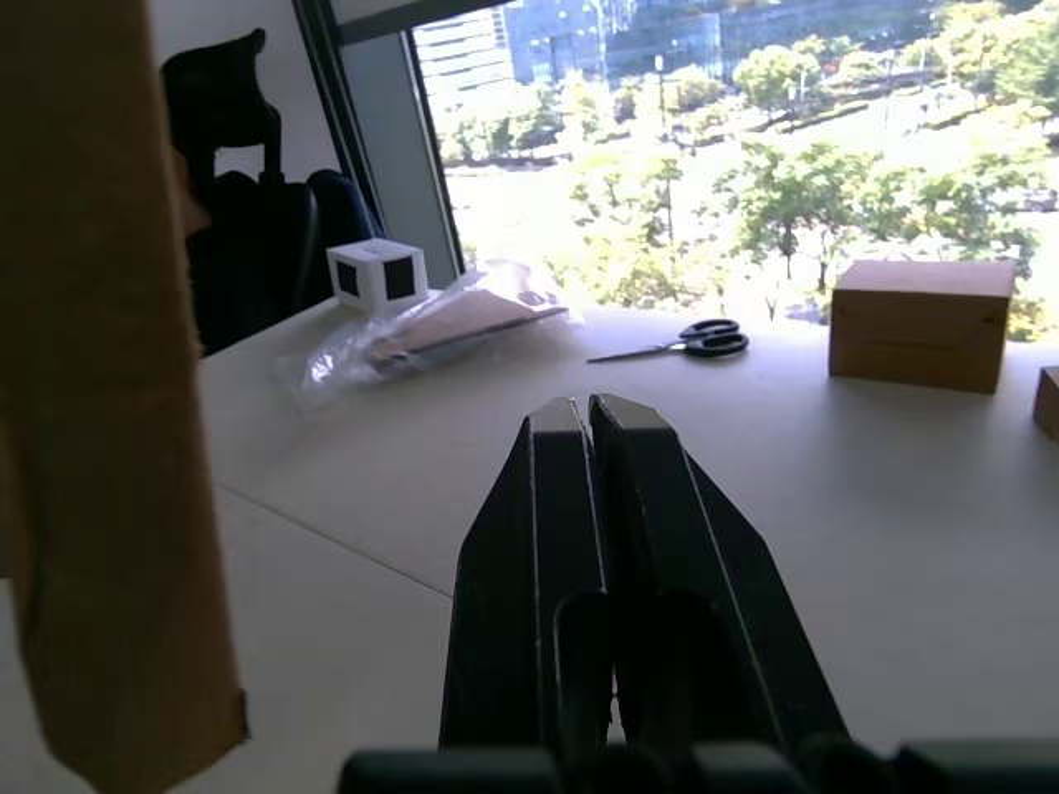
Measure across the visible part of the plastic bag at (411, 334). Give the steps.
Real span ~ 26.8 cm
Opposite edges: (303, 375), (552, 282)
Apparent span = sqrt((552 - 303)**2 + (375 - 282)**2) = 266 px
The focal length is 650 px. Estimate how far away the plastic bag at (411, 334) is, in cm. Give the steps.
Depth = focal length * real span / apparent span = 650 * 26.8 / 266 = 65.5 cm
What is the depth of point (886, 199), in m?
1.11
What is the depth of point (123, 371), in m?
0.07
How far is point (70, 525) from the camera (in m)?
0.07
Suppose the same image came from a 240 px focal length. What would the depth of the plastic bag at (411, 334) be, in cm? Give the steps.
Depth = focal length * real span / apparent span = 240 * 26.8 / 266 = 24.2 cm
